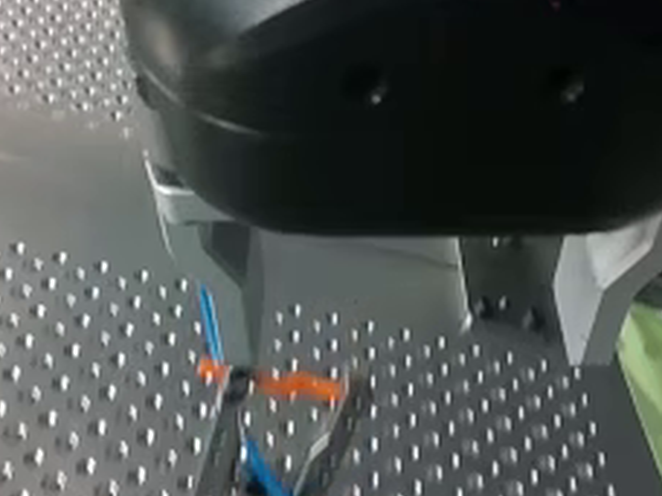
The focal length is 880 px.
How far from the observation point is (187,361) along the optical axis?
1.342 feet

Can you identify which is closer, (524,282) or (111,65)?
(524,282)

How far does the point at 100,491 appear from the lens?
34.6 centimetres

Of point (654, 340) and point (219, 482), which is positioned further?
point (654, 340)

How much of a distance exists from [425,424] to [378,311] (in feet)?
0.258

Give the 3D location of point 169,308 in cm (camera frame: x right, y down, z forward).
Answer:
(-7.9, 3.0, 43.4)

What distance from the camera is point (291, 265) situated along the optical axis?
0.485 metres

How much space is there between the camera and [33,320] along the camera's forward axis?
0.403 meters

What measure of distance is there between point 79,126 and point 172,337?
17.7cm

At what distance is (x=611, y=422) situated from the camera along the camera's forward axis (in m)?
0.457

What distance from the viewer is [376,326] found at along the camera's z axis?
1.527 feet

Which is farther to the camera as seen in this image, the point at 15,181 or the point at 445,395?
the point at 15,181

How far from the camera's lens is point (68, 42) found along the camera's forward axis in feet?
1.975

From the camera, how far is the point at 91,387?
381mm

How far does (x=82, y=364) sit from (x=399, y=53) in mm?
338

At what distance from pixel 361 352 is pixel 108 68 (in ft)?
0.910

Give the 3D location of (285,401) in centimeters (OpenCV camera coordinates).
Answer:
(-2.1, 7.2, 40.7)
